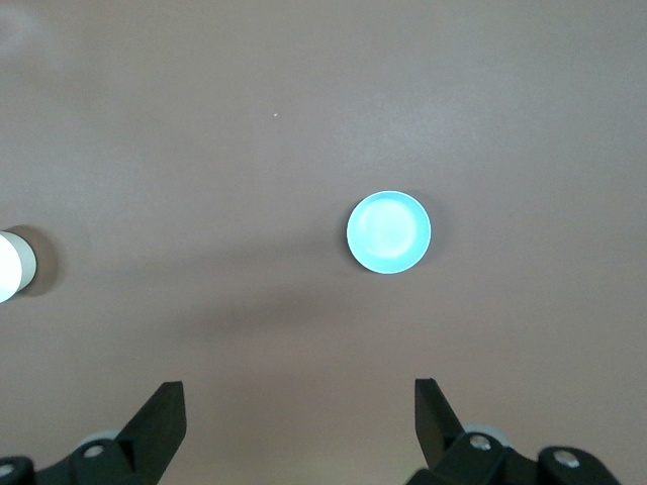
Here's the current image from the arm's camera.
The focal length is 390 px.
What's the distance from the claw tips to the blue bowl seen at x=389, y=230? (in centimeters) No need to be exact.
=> approx. 45 centimeters
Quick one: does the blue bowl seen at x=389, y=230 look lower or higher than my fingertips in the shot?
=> higher
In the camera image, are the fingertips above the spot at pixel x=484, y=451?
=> yes
